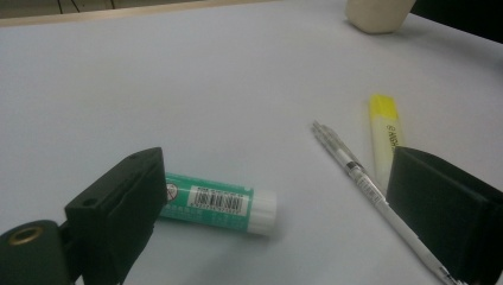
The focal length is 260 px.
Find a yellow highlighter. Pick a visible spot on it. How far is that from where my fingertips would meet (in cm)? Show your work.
Where the fingertips would meet: at (273, 159), depth ≈ 11.4 cm
Yellow highlighter: at (384, 134), depth ≈ 21.6 cm
Forward = object depth − fingertip depth = 21.6 − 11.4 = 10.2 cm
Right of the fingertips ≈ 10.2 cm
Down from the fingertips ≈ -1.4 cm
Straight-line distance = √(forward² + right² + down²) = √(10.2² + 10.2² + (-1.4)²) = 14.5 cm
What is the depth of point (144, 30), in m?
0.345
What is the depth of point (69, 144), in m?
0.192
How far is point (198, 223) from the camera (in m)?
0.158
